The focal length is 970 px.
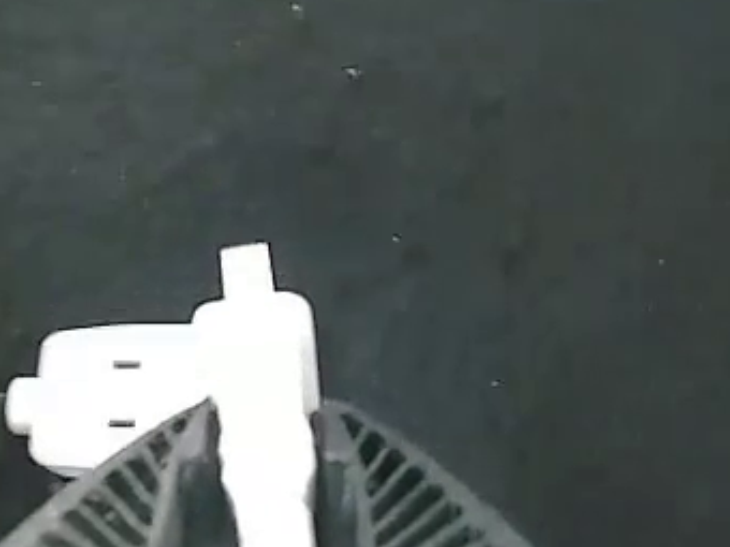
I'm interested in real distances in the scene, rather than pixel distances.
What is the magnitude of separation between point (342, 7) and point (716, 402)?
0.126 metres

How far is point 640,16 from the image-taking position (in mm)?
243

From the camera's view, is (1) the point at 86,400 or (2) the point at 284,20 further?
(2) the point at 284,20

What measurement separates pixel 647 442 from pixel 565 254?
44 mm

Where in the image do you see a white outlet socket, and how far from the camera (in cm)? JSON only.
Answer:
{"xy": [108, 395], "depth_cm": 18.6}

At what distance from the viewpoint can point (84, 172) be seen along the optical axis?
0.733 ft

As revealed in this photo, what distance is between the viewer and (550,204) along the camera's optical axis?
0.736 ft

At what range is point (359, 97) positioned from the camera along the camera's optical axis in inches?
9.14

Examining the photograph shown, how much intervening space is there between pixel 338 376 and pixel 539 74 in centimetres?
8.9

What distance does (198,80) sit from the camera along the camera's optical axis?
0.232 meters

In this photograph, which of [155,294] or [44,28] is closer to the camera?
[155,294]

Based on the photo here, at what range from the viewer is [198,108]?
23.0 centimetres

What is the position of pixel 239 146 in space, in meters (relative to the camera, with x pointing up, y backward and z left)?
(0.030, -0.227, 0.029)

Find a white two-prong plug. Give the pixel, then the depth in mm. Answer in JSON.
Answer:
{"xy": [252, 324], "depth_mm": 129}

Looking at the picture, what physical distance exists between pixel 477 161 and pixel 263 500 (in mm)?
127

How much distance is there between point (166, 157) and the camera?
0.225 m

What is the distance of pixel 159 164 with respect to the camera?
0.738 feet

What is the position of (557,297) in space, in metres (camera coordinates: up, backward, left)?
(-0.005, -0.216, -0.042)

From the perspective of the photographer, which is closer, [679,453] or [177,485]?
[177,485]
